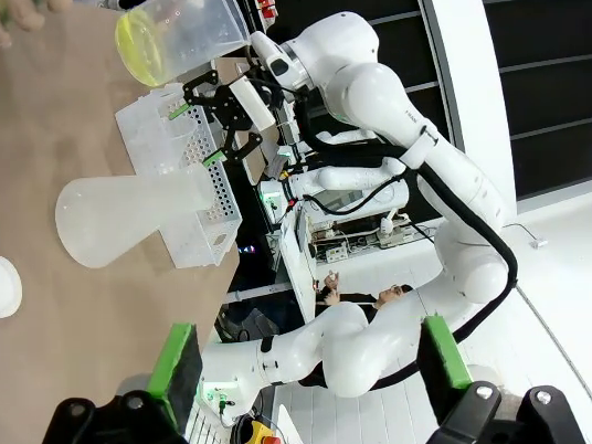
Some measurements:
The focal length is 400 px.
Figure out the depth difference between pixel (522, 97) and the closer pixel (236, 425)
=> 3.10 m.
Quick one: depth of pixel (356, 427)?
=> 2.73 m.
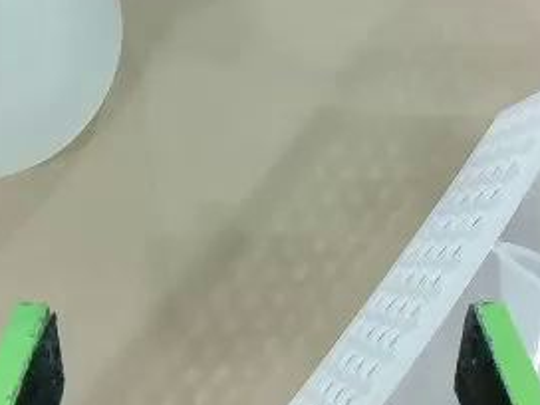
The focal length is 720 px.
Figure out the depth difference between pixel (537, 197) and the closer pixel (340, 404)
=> 0.08 m.
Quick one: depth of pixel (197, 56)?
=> 0.27 m.
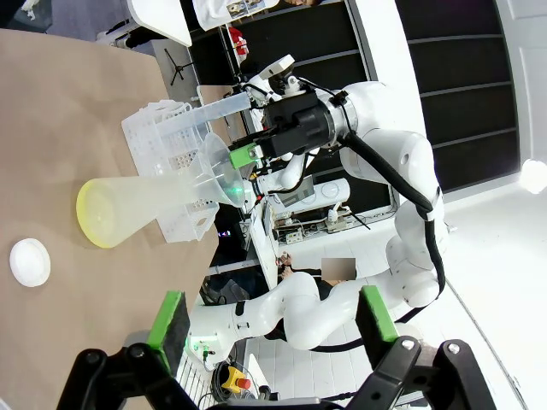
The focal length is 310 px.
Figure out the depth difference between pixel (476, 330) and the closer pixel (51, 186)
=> 2.06 m.
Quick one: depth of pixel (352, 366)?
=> 2.63 m.
